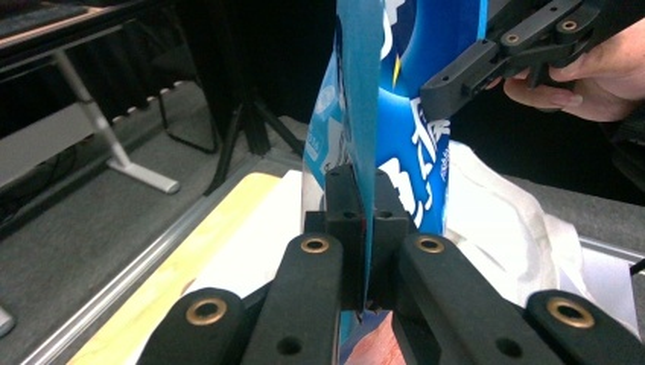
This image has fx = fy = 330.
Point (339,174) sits 10 cm from the camera.
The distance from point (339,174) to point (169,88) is 253 cm.
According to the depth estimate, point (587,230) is 119 cm from the camera.
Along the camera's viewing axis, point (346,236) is 8 cm out.
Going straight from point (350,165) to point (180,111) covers 221 cm.
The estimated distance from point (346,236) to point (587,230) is 148 cm.
